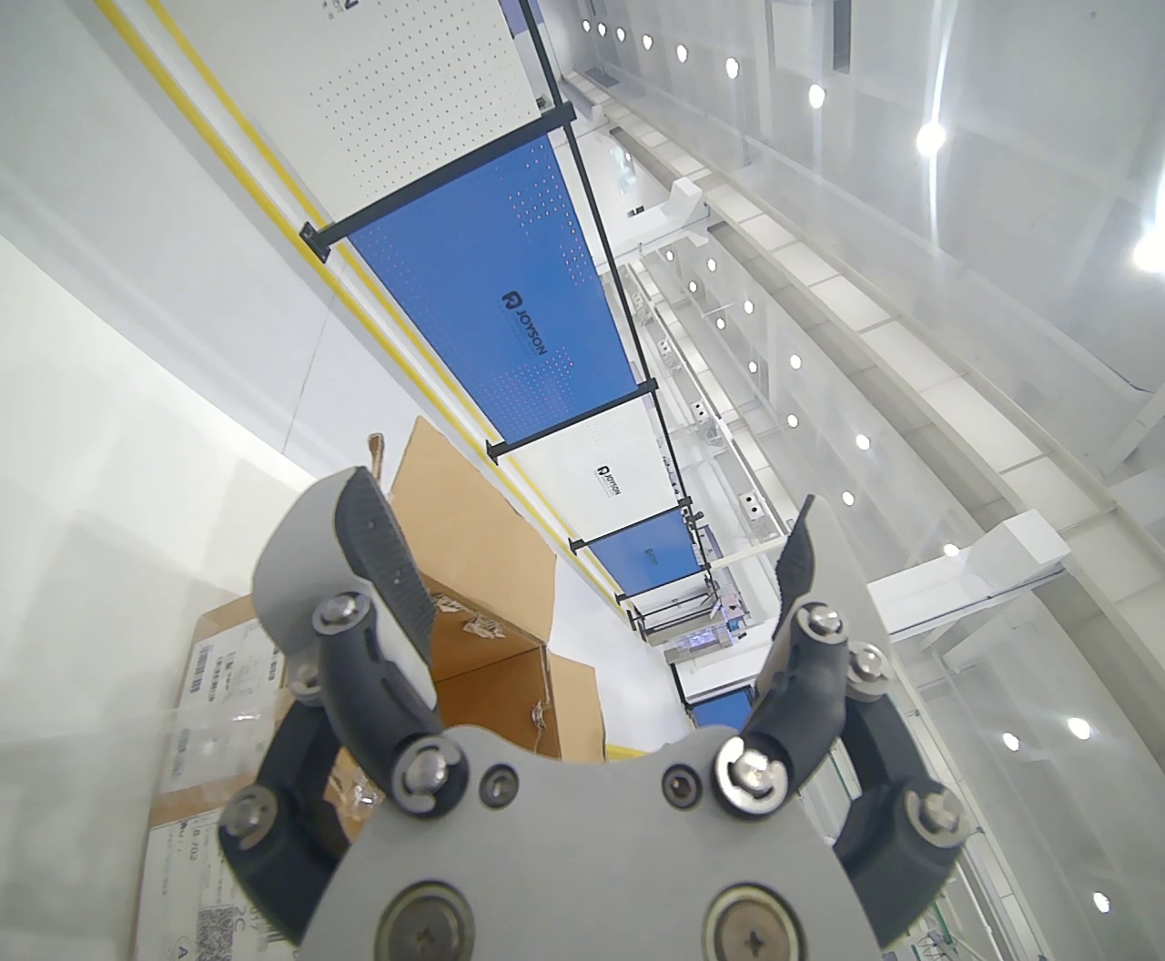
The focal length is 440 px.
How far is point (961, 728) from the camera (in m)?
5.803
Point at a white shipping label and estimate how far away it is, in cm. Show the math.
Position in the image: (224, 725)
Opposite edges: (210, 781), (249, 621)
Size in pixels = √((249 - 210)² + (781 - 621)²) = 165 px
True size ≈ 9.6 cm
Depth = focal length × true size / size in pixels = 440 × 9.6 / 165 = 25.6 cm
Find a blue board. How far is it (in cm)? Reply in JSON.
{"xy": [487, 261], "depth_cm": 197.5}
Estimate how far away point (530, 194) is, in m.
1.791
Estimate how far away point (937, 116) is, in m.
4.981
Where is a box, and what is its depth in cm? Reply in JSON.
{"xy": [495, 672], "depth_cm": 53.8}
